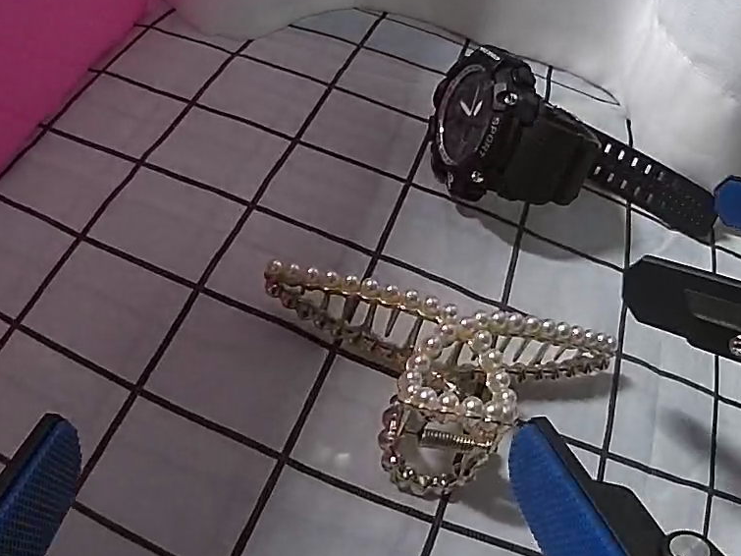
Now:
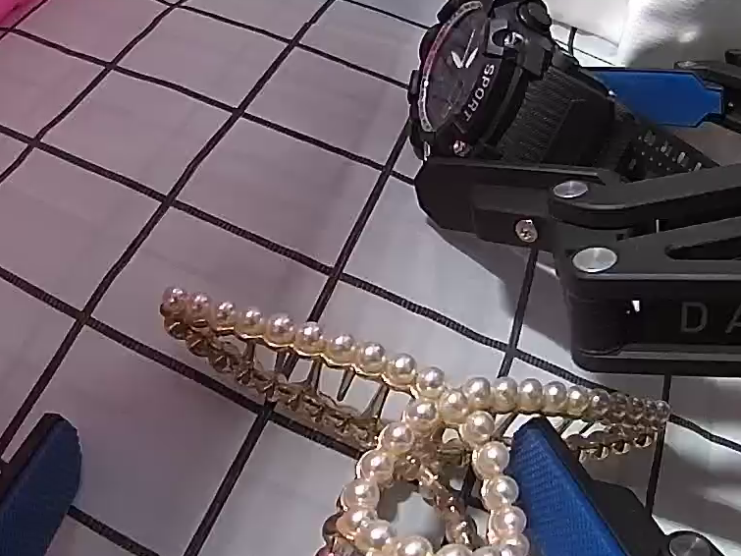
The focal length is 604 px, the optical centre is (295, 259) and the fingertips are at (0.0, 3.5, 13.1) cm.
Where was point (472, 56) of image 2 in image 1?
[478, 107]
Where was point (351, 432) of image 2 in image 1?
[395, 358]
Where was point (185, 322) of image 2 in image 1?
[282, 284]
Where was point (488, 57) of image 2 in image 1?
[494, 112]
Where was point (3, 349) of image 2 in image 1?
[138, 312]
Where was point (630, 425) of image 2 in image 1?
[592, 354]
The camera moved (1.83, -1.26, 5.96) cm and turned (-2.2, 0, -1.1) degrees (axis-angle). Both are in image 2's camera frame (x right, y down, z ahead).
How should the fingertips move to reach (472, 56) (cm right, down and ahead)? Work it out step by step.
Same point in image 1: (478, 107)
Lens distortion: too large to triangulate
Depth by eye: about 14.4 cm
Right of the camera: about 4.5 cm
Down from the camera: about -5.2 cm
From the fingertips = (right, down, depth) - fingertips = (4.5, -5.2, 14.4) - (0.0, 3.5, 13.1) = (4.5, -8.7, 1.3) cm
Between the fingers? no
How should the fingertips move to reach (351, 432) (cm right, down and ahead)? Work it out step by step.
Same point in image 1: (395, 358)
Lens distortion: small
Without the rotation = (395, 358) rotated by (2.2, 0, 1.1) degrees = (393, 336)
Disparity in y = 336 - 432 = -96 px
Pixels from centre = 336 - 259 = 77 px
Depth = (focal length * move down - pixels from centre * move ahead) / disparity = (604 * (-1.26) - 77 * 5.96) / (-96) = (-761.04 - 458.92) / (-96) = -1219.96 / (-96) = 12.7 cm
Right of the camera: about 1.2 cm
Down from the camera: about 3.8 cm
From the fingertips = (right, down, depth) - fingertips = (1.2, 3.8, 12.7) - (0.0, 3.5, 13.1) = (1.2, 0.3, -0.4) cm
Between the fingers? yes
